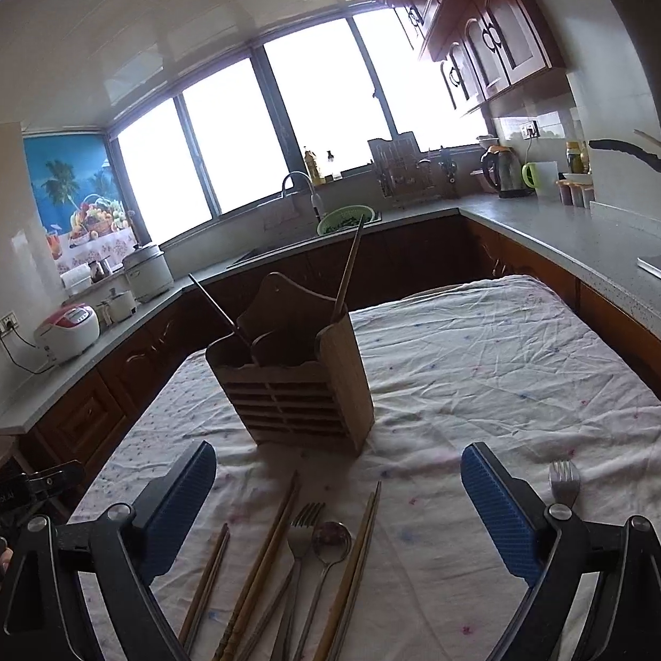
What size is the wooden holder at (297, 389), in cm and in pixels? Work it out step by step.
True size ≈ 19.5 cm
Opposite edges: (254, 299), (347, 453)
Apparent size = √((347 − 254)² + (453 − 299)²) = 180 px
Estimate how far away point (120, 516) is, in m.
0.065
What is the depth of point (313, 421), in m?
0.326
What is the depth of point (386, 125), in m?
1.698
